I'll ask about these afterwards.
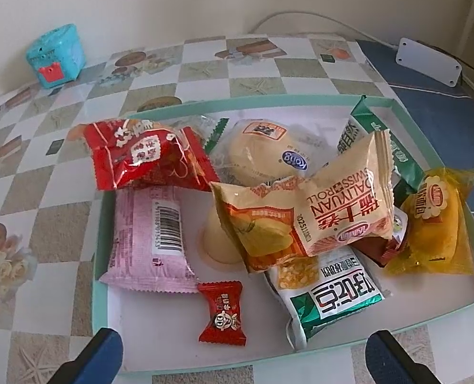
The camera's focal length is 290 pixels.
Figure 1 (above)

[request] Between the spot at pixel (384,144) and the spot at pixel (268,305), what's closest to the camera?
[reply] spot at pixel (384,144)
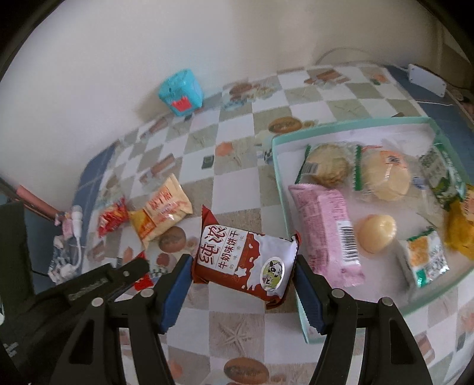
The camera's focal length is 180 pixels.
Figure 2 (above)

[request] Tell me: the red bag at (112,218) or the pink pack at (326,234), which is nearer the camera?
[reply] pink pack
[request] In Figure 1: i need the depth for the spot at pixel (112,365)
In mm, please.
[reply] 83
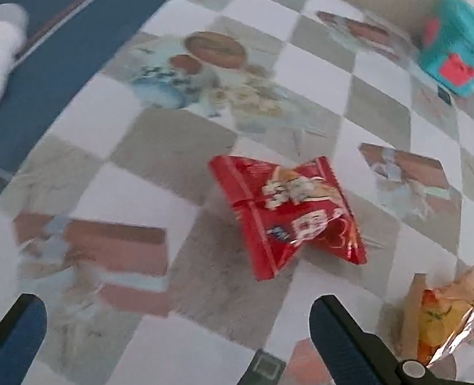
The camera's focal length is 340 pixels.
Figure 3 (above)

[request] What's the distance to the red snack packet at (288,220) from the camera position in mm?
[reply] 164
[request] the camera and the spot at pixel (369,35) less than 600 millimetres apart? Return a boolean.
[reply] true
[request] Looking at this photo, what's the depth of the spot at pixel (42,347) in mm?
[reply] 144
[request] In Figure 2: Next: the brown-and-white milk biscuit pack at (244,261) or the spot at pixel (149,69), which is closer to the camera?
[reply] brown-and-white milk biscuit pack at (244,261)
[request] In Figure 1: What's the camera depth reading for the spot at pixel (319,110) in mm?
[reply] 296
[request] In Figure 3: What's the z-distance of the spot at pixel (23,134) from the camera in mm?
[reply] 194
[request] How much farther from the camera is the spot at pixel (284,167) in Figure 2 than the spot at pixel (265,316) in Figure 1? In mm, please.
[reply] 48
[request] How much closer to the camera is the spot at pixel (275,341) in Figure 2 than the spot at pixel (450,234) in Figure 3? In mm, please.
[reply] 86
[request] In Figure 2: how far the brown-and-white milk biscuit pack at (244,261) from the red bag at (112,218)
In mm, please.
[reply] 288
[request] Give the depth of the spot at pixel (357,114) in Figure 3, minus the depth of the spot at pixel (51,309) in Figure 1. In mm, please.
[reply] 84
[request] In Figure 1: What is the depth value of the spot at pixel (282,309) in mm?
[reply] 178
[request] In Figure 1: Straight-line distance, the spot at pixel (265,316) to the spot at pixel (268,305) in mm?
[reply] 7
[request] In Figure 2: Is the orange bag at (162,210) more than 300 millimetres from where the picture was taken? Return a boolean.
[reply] false
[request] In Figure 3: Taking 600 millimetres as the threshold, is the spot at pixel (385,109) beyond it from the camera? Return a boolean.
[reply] false
